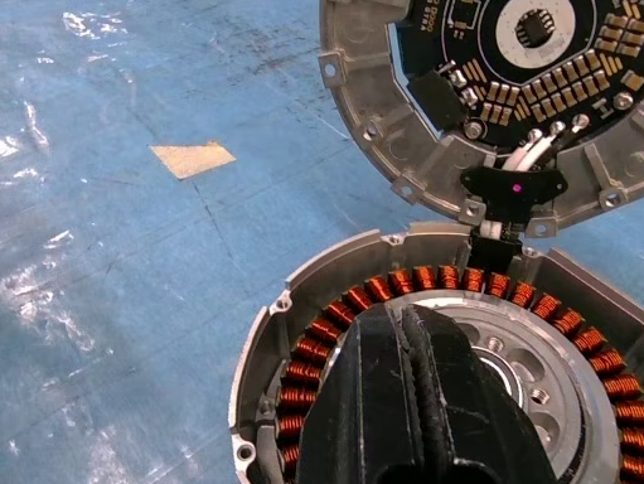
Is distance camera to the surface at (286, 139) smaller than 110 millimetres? No.
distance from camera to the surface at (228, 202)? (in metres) I'd estimate 0.186 metres.
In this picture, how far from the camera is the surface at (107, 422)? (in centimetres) Depth: 12.3 centimetres.
